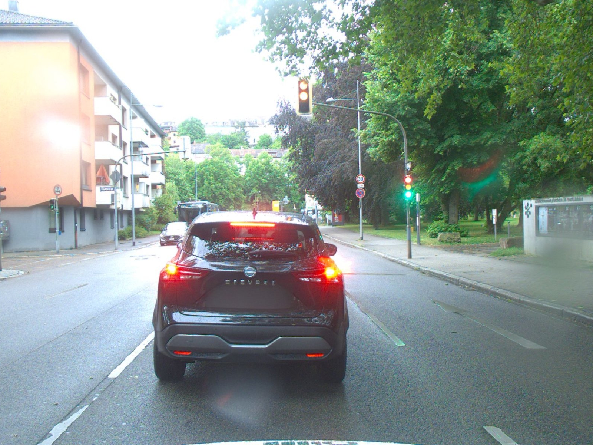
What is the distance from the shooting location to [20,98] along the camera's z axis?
1287 inches

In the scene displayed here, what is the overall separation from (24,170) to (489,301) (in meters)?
28.5

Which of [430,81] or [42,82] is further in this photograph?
[42,82]

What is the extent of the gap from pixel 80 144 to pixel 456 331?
30560 millimetres

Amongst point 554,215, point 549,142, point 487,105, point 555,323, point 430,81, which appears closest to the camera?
point 555,323

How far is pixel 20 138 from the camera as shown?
3271 centimetres

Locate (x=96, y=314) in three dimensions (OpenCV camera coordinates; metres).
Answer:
(-3.35, 1.47, 9.94)

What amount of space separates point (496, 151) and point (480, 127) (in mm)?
2652

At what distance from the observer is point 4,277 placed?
59.6 feet

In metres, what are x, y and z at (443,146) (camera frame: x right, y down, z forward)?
(8.09, -3.97, 33.09)

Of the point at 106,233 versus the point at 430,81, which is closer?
the point at 430,81

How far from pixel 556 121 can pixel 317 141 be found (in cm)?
2953

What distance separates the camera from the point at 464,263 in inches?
768

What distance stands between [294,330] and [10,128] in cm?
3228

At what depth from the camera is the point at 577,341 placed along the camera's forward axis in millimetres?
7988

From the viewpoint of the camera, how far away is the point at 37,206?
109 feet

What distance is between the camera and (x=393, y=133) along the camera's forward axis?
32.4 metres

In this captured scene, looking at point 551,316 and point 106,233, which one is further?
point 106,233

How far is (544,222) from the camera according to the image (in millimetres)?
19961

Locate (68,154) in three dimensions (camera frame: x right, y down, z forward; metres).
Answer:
(-12.73, -3.61, 32.97)

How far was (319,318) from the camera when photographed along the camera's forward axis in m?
5.15

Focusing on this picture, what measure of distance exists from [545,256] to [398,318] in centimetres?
1160

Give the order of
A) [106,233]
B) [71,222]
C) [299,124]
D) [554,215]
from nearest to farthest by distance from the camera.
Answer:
[554,215] → [71,222] → [106,233] → [299,124]
